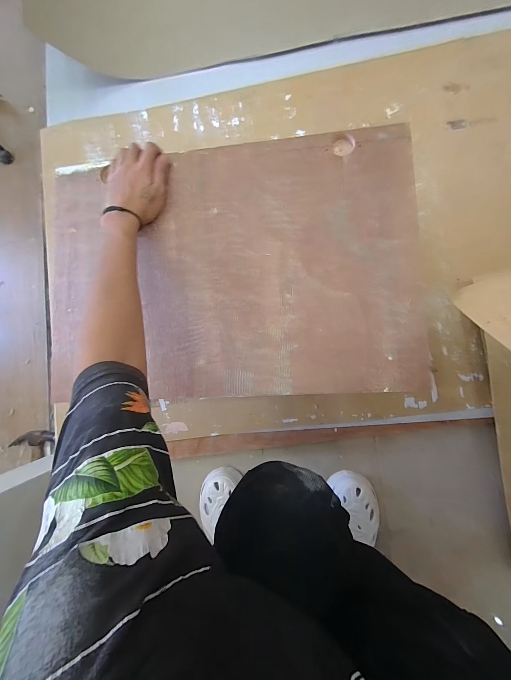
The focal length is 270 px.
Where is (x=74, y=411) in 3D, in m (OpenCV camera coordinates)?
(-0.150, 0.060, 0.220)

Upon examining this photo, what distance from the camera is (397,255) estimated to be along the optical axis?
0.383m

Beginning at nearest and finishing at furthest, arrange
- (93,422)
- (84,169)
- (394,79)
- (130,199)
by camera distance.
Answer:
1. (93,422)
2. (130,199)
3. (84,169)
4. (394,79)

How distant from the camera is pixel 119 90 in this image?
725mm

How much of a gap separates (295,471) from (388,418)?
359 mm

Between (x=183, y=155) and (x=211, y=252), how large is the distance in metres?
0.165

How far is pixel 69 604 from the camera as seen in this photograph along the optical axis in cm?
12.6

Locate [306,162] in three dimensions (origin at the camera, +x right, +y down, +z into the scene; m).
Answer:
(0.076, -0.264, 0.412)

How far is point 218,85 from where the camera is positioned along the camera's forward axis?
0.815m

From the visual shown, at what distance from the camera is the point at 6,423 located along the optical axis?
25.37 inches

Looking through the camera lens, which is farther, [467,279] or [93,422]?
[467,279]

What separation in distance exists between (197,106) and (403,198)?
570mm

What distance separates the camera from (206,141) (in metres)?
0.654

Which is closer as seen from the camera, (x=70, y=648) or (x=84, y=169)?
(x=70, y=648)

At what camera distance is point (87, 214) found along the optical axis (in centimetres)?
43.4

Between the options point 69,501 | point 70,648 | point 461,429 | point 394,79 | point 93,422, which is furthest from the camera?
point 394,79

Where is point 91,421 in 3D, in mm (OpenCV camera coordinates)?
(-129, 65, 208)

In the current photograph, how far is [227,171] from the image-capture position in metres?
0.421

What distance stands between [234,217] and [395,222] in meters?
0.230

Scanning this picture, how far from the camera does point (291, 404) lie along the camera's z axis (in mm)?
569

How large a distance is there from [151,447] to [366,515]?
48.2cm

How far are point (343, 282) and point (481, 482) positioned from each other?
1.649ft
